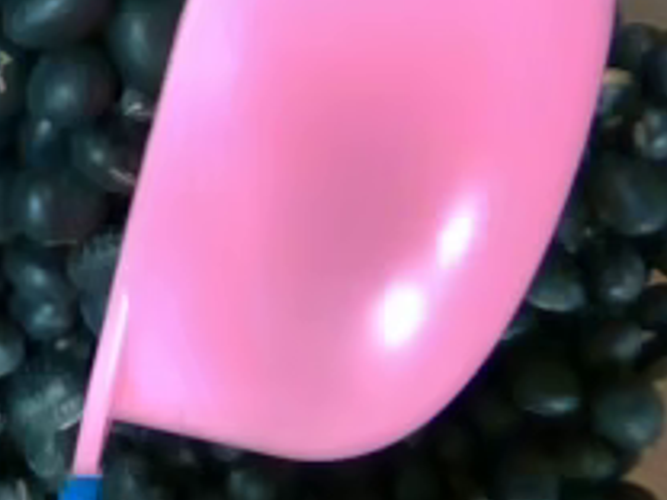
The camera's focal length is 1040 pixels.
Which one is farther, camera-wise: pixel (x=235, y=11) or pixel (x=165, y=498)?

Pixel (x=165, y=498).

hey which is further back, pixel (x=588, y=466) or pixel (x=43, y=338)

Pixel (x=588, y=466).

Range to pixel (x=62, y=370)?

4.6 inches.

